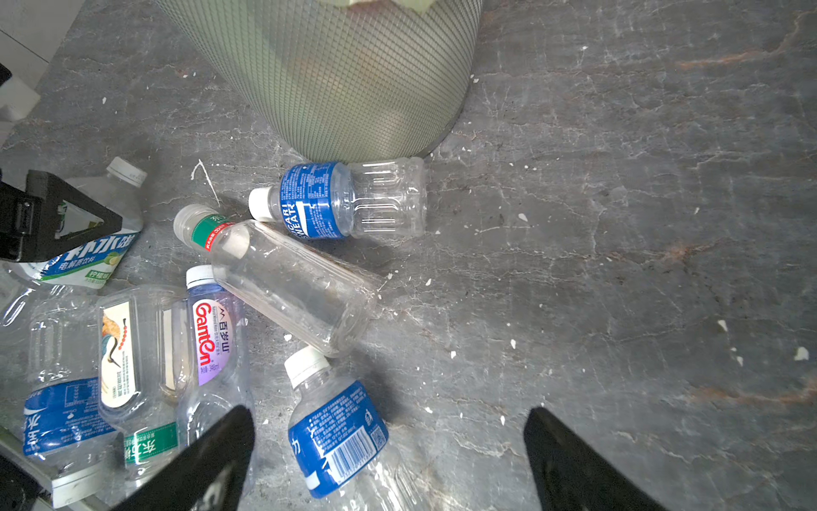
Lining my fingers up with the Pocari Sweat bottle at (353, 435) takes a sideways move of 0.024 m to the left.
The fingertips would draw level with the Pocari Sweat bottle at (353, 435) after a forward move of 0.061 m.
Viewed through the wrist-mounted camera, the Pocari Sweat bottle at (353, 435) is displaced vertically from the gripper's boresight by 0.103 m down.
